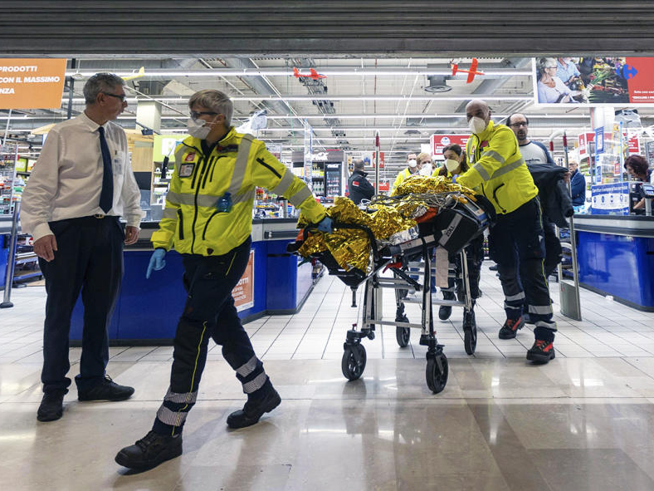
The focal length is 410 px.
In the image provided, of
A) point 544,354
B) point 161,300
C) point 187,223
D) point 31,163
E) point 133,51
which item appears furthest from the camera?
point 31,163

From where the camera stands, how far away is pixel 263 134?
20.0 meters

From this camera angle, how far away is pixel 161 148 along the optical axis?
7.72 meters

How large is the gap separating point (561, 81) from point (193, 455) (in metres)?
7.40

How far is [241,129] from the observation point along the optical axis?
5.54 metres

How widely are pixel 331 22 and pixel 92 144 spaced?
56.9 inches

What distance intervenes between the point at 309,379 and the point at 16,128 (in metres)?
19.8

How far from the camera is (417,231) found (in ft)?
7.46

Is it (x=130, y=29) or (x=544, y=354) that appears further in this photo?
(x=544, y=354)

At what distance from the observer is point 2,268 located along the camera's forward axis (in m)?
6.38

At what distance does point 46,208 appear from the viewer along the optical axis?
2155 mm

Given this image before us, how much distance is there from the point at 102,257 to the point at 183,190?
2.74 ft

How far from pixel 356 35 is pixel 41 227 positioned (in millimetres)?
1830

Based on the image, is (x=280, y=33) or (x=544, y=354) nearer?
(x=280, y=33)

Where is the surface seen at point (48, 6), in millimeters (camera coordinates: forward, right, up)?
(2100, -1375, 1184)

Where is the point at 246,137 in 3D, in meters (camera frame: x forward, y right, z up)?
(1.88, -0.36, 0.49)

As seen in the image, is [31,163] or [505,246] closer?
[505,246]

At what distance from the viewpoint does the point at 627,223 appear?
4.30 meters

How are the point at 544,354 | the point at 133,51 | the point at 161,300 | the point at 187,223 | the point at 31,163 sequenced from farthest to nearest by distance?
the point at 31,163 > the point at 161,300 > the point at 544,354 > the point at 133,51 > the point at 187,223

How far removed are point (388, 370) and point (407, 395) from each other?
0.40m

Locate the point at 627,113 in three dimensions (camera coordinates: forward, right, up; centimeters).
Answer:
(796, 609, 267)

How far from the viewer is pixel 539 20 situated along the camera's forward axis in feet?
6.52

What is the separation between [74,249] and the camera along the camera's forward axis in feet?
7.25
